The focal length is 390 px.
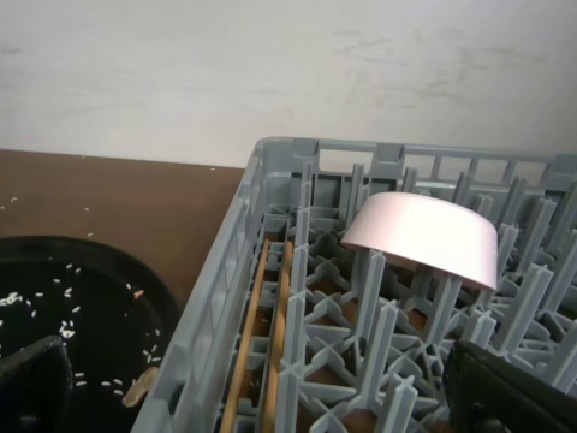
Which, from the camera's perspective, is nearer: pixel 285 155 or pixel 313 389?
pixel 313 389

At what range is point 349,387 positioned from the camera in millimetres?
267

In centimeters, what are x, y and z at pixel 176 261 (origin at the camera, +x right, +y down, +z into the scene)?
(-12.1, 4.8, 41.0)

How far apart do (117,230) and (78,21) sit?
1.126 feet

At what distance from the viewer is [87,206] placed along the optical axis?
50.2 cm

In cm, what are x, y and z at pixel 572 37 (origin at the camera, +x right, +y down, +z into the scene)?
(35.2, -22.3, 51.8)

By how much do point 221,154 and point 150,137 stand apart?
0.404ft

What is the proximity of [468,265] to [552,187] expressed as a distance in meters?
0.28

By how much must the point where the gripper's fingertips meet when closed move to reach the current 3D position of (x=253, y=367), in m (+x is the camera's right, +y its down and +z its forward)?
(-0.017, 0.074, 0.185)

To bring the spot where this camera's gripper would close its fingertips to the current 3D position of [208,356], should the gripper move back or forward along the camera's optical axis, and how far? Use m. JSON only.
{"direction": "forward", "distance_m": 0.132}

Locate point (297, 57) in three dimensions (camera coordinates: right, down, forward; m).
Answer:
(0.011, -0.225, 0.553)

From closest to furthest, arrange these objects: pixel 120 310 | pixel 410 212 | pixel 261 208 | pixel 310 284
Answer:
pixel 410 212, pixel 120 310, pixel 310 284, pixel 261 208

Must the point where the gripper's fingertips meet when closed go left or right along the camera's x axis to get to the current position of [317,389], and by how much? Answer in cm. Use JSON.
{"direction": "right", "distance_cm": 2.8}

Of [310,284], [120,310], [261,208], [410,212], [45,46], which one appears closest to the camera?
[410,212]

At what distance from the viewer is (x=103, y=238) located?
43.9cm

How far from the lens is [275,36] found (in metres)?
0.54

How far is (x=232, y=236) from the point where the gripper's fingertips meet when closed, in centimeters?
19.0

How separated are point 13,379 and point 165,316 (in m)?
0.27

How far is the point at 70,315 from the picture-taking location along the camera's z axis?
0.32m

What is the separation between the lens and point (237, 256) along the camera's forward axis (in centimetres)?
29.8

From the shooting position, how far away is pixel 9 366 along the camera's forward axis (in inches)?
2.73

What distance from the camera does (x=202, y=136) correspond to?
62.1 cm

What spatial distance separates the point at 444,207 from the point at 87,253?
0.34 meters

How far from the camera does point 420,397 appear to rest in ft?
0.88

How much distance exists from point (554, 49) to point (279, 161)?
0.38 m

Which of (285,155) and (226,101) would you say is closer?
(285,155)
